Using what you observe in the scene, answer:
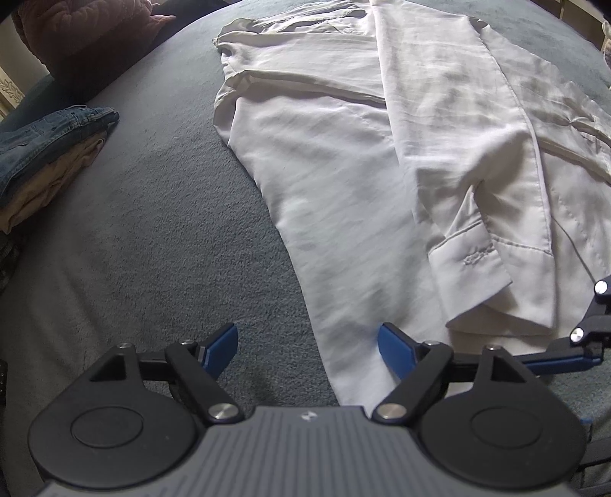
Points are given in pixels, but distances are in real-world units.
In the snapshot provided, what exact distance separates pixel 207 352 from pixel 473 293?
0.14 metres

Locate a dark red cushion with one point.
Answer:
[88, 27]

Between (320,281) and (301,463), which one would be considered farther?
(320,281)

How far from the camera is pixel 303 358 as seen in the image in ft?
0.54

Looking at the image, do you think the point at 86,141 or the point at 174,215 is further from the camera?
the point at 86,141

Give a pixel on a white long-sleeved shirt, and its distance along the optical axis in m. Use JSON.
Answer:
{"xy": [343, 161], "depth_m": 0.201}

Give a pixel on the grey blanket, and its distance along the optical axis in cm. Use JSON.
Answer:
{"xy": [152, 229], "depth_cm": 22.4}

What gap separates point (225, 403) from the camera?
0.211 ft

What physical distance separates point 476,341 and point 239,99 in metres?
0.29

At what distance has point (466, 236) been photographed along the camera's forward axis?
0.15 m

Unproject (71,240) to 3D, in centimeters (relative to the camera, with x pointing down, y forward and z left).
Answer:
(-2.7, 25.7, 28.2)

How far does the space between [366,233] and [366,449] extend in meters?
0.15

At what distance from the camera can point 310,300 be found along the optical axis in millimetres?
167

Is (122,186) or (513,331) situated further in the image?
(122,186)

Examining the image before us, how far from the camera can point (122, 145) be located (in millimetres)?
305

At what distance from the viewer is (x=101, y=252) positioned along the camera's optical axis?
0.762 feet

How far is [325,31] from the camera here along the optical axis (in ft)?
0.99

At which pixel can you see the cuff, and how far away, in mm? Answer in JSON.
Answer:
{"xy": [469, 260], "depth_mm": 150}

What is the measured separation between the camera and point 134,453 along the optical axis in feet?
0.13

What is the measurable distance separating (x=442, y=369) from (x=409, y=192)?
0.409 feet

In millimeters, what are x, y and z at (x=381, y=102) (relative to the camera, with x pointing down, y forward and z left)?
(-144, 223, -68)
